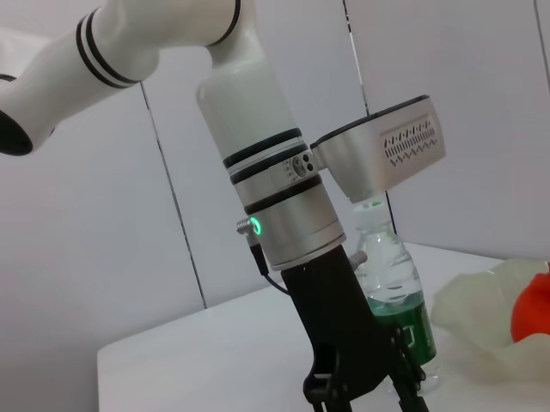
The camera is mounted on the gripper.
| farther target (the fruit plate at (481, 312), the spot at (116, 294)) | the spot at (116, 294) |
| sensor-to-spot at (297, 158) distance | 341 millimetres |
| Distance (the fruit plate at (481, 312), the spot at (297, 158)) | 335 millimetres |
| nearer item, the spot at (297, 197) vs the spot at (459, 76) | the spot at (297, 197) |
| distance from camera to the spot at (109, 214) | 870 millimetres |
